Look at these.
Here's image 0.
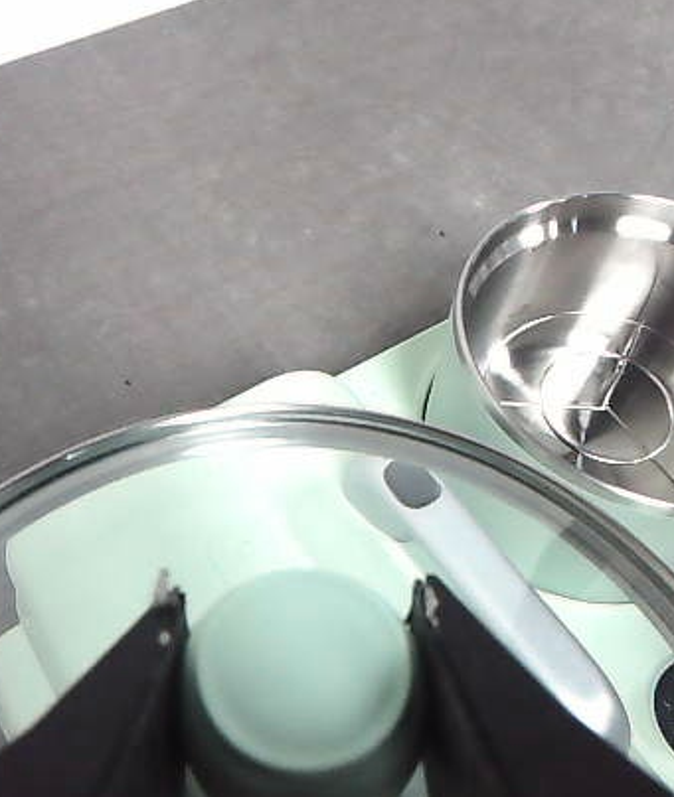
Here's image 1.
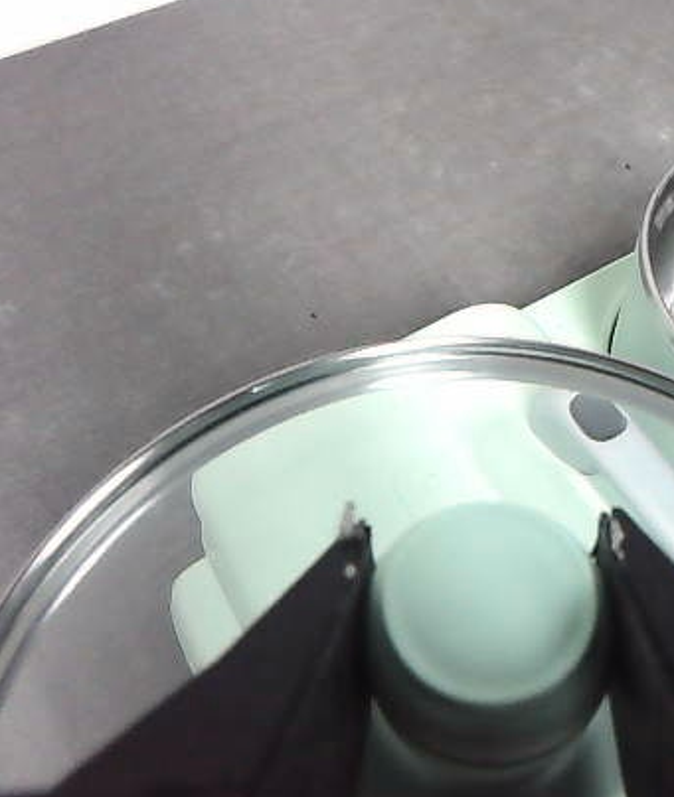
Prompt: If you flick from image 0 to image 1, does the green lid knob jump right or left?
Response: right

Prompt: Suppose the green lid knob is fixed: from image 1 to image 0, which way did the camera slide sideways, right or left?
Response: right

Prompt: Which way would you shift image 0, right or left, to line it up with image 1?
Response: right

